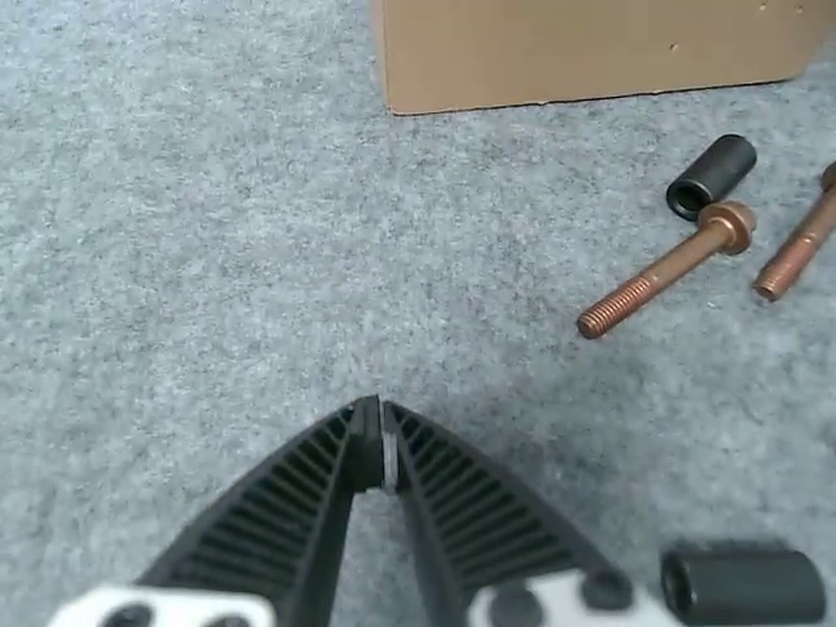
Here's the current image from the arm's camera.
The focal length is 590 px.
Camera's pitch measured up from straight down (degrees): 31
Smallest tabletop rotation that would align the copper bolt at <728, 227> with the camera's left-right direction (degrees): 31
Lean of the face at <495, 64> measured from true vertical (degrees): 1
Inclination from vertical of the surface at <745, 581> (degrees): 89
